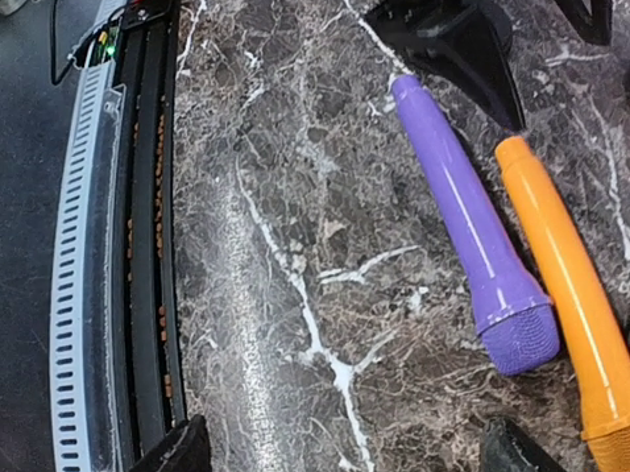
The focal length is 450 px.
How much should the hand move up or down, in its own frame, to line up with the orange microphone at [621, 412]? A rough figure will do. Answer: 9 centimetres down
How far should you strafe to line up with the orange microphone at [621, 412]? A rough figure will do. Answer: 15 centimetres right
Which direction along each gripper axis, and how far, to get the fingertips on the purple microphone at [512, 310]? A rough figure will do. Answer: 9 centimetres right, 6 centimetres down, 12 centimetres forward
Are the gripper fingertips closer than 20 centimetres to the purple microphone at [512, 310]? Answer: Yes
